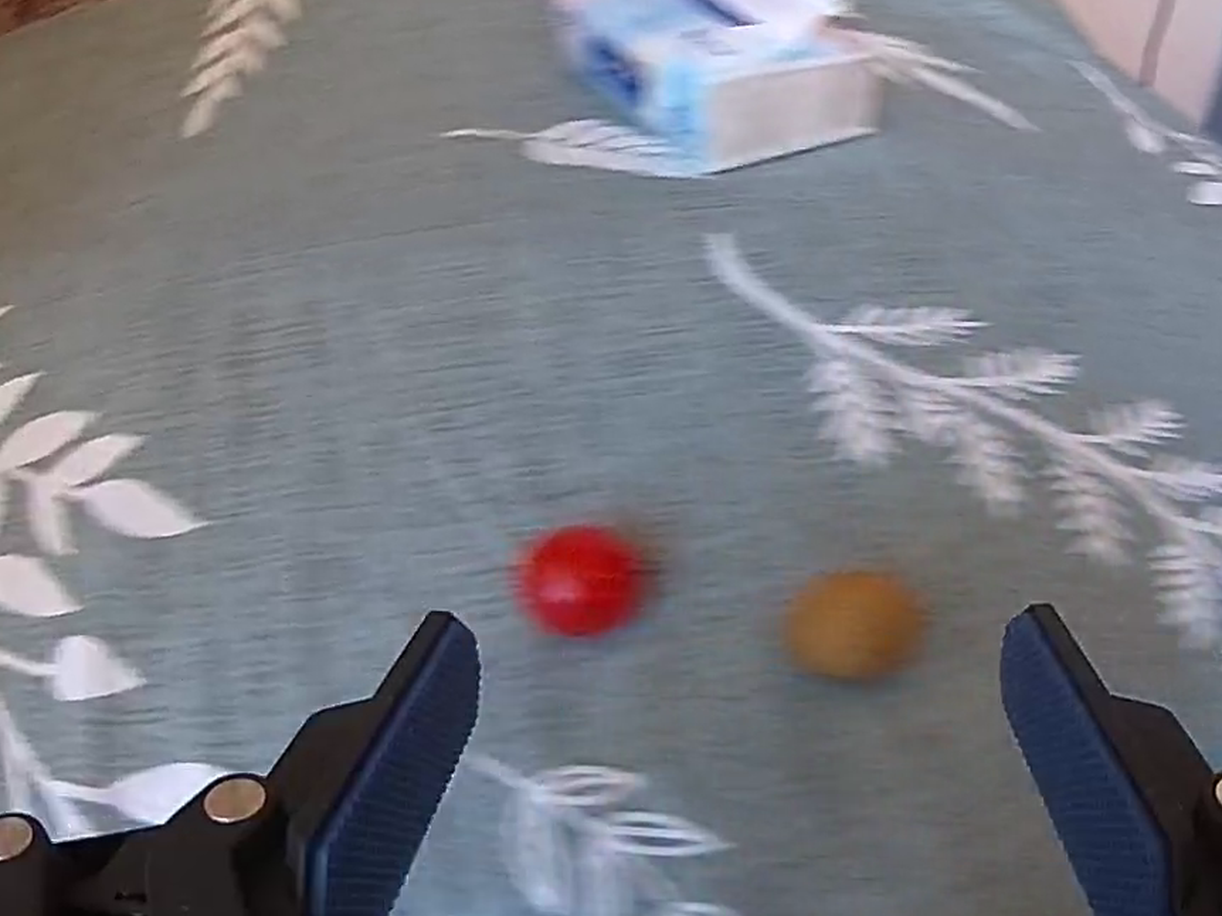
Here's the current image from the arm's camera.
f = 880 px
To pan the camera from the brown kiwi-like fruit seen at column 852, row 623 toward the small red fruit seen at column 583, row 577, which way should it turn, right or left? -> left
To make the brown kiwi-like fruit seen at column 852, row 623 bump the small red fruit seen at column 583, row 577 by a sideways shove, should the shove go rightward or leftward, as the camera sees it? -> leftward
